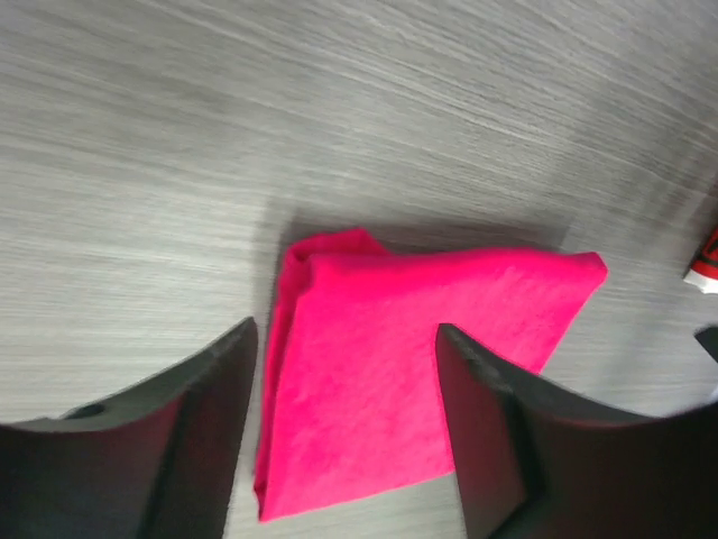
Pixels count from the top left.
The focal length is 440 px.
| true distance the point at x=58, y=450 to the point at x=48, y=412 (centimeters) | 24.5 |
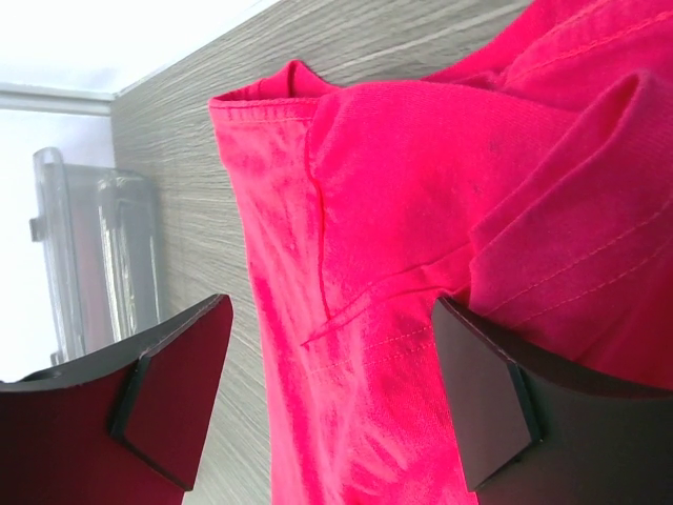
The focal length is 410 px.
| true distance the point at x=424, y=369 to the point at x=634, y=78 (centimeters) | 10.8 |
